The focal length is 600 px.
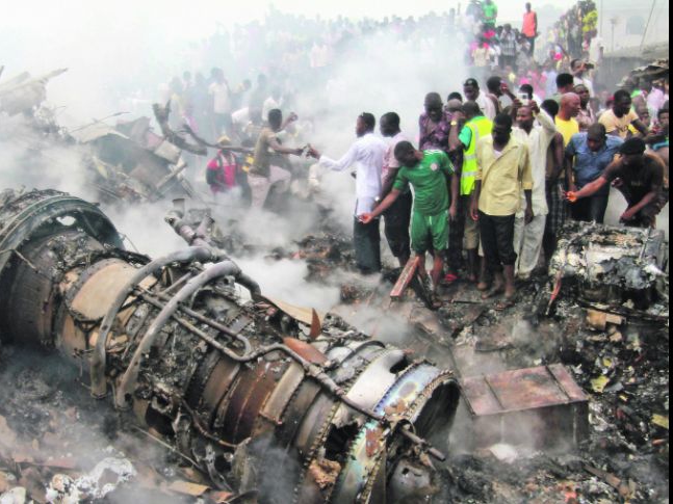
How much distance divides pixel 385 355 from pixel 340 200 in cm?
627

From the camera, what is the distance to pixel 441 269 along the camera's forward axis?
7.02 meters

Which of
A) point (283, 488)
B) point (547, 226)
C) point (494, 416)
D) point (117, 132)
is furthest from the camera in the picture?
point (117, 132)

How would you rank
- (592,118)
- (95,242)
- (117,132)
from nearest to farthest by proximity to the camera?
(95,242)
(592,118)
(117,132)

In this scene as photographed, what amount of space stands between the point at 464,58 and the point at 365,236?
33.1 ft

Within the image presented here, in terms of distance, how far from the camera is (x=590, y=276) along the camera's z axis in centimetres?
565

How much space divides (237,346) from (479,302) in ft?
11.6

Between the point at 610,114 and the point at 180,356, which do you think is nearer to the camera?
the point at 180,356

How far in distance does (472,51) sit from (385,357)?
12928mm

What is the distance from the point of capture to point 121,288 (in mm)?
4747

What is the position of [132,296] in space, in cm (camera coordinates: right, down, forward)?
(-155, 34, 453)

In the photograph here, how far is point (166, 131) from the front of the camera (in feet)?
36.7

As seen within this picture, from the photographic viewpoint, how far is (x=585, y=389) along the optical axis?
538 cm

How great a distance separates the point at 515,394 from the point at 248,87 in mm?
13173

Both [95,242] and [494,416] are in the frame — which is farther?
[95,242]

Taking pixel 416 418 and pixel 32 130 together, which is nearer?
pixel 416 418

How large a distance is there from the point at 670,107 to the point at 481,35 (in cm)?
1293

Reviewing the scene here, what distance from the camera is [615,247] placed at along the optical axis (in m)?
5.75

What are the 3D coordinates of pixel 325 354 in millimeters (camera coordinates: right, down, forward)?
(-77, 689, 4004)

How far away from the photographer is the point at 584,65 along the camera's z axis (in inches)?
402

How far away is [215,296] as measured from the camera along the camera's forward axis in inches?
177

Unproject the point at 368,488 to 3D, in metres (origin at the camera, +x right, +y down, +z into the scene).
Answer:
(0.18, 1.31, 3.30)

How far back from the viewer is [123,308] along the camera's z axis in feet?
14.9
